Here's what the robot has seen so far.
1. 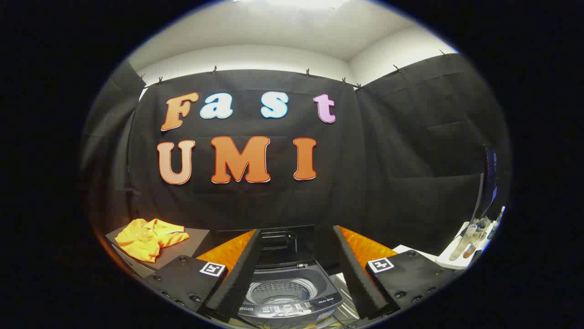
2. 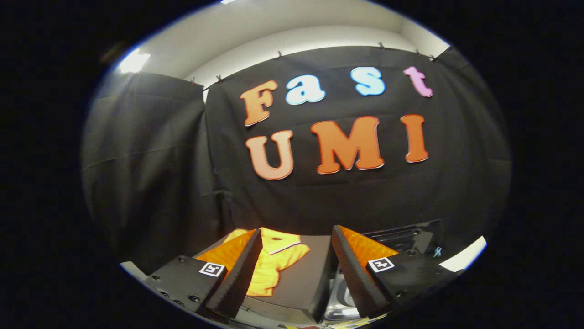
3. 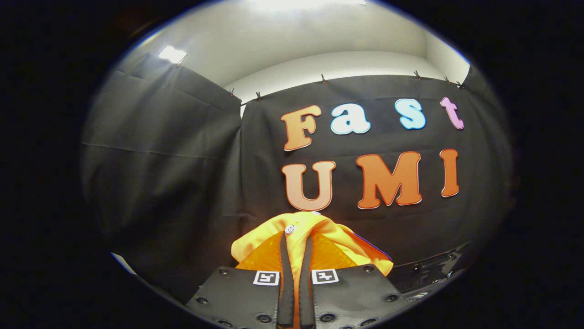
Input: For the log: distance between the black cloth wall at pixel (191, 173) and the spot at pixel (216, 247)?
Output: Roughly 52.1 cm.
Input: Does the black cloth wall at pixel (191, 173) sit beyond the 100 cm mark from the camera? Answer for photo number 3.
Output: No.
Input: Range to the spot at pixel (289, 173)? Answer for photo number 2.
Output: Roughly 97.3 cm.
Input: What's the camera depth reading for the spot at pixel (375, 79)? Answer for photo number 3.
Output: Roughly 80.0 cm.
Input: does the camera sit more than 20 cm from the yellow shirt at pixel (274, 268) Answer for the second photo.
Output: Yes.
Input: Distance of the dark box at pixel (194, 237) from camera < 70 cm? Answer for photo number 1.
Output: Yes.
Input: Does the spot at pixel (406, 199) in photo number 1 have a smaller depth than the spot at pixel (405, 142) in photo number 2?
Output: No.
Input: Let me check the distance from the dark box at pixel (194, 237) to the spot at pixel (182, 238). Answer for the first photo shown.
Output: Roughly 5.1 cm.
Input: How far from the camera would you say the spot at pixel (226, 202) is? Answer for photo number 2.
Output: Roughly 109.6 cm.
